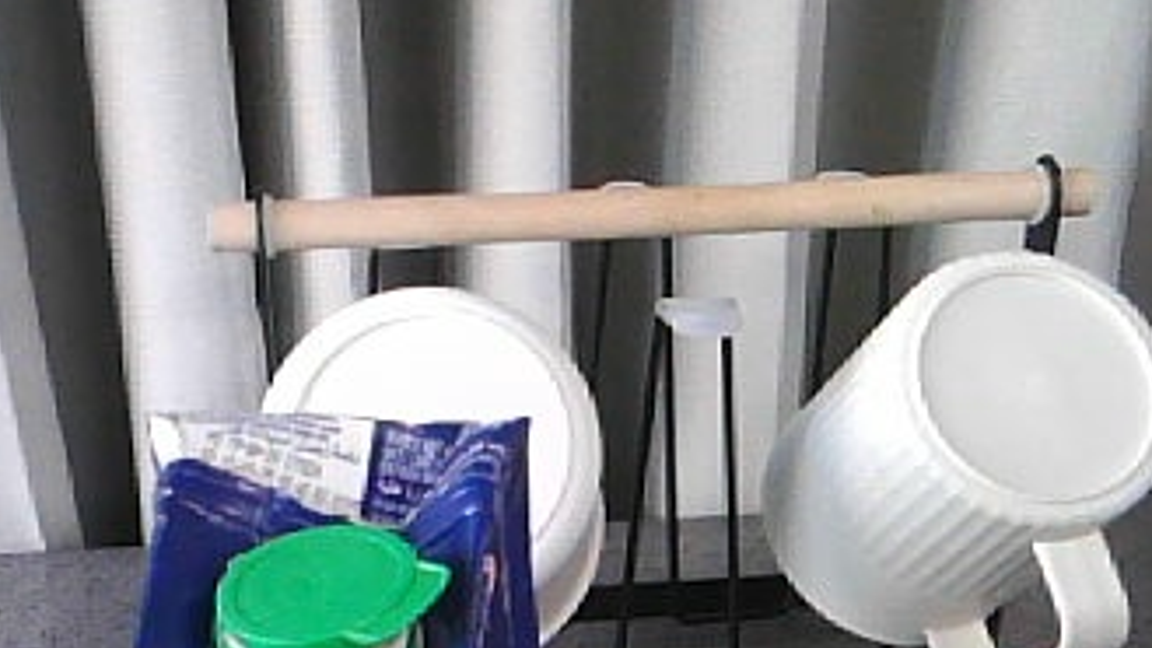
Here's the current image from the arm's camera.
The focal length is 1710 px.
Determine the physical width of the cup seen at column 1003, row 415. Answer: Roughly 11.2 cm.
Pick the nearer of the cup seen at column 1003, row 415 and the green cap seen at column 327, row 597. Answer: The green cap.
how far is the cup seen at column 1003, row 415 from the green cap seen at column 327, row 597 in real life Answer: Roughly 23.5 cm.
